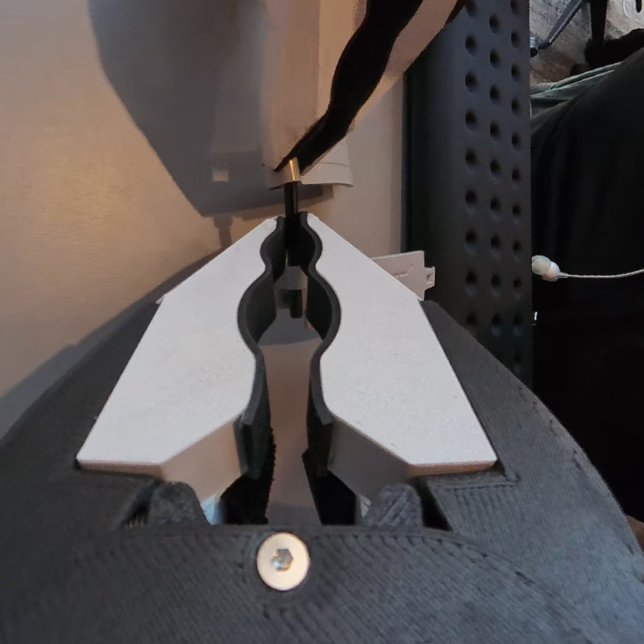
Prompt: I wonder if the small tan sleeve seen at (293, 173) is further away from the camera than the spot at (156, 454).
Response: yes

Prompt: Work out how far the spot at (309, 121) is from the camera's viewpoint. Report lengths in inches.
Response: The camera is 4.6 in from the spot at (309, 121).

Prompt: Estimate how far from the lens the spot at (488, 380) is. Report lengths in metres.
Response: Its depth is about 0.081 m.

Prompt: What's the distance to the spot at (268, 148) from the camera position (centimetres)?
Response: I'd estimate 12.8 cm.

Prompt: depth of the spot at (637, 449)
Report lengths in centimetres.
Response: I'd say 27.7 cm.

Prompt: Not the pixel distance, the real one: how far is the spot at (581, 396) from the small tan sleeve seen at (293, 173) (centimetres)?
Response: approx 25.0 cm

